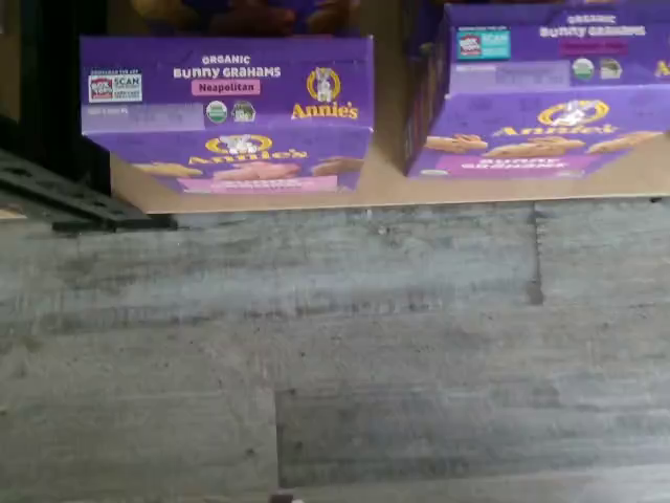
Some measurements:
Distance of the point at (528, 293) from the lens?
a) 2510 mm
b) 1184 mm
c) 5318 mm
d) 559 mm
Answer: d
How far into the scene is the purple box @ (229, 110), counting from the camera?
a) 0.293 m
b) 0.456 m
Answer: a
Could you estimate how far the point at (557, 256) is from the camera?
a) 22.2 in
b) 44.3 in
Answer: a
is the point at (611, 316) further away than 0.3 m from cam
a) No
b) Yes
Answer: b
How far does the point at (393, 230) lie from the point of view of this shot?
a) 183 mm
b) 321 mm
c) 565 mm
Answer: c
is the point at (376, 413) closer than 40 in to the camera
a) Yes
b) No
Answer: a
